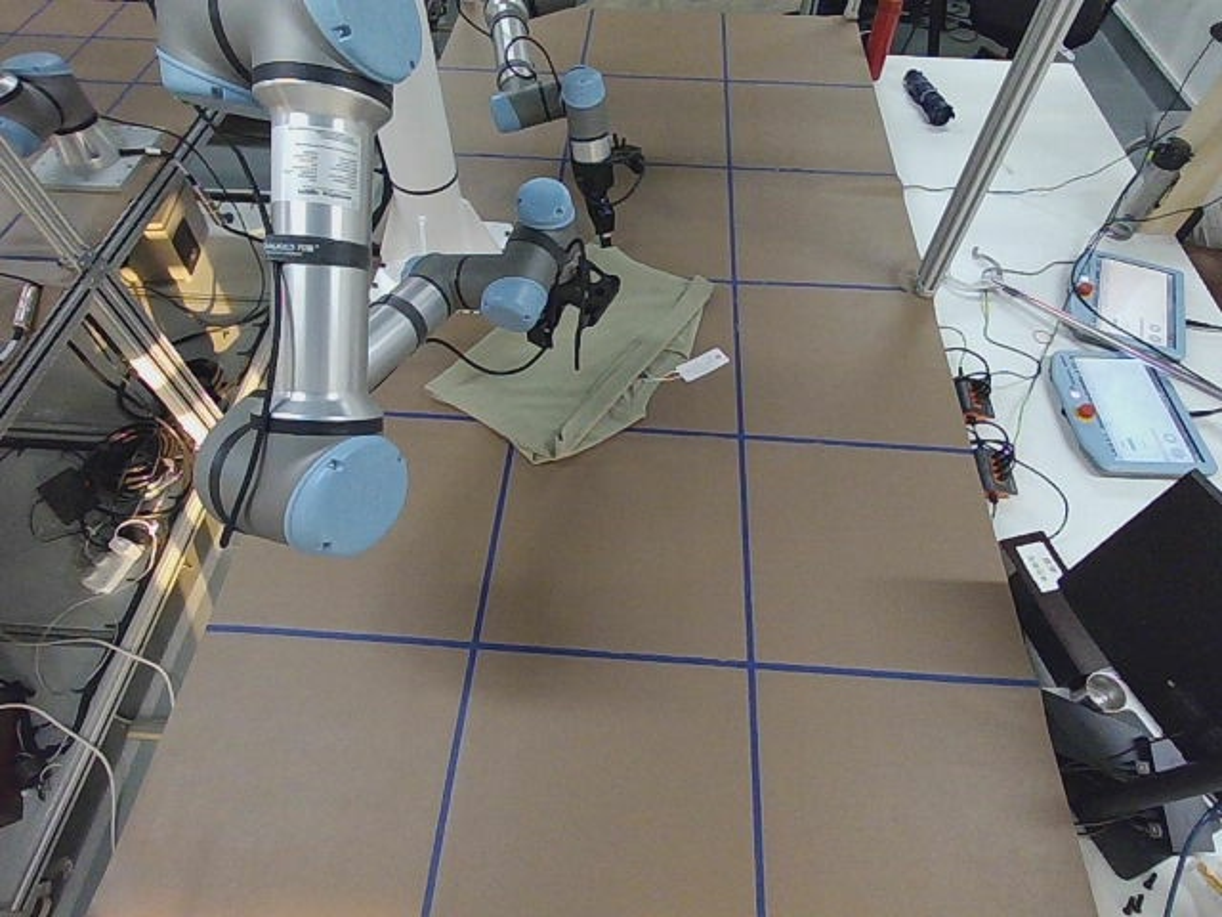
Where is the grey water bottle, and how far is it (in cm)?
(1169, 155), 156.5 cm
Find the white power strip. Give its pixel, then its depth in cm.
(102, 575), 182.7 cm
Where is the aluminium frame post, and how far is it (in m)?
(1051, 29), 1.012 m
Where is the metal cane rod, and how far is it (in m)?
(1091, 325), 1.482 m
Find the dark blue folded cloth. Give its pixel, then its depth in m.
(921, 90), 2.026 m
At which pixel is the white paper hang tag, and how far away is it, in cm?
(703, 363), 133.0 cm
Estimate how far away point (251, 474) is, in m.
0.63
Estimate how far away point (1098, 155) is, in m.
1.90
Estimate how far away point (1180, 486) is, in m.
0.79
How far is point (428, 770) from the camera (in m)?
0.93
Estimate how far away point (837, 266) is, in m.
1.49
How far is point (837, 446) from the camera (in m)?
1.23
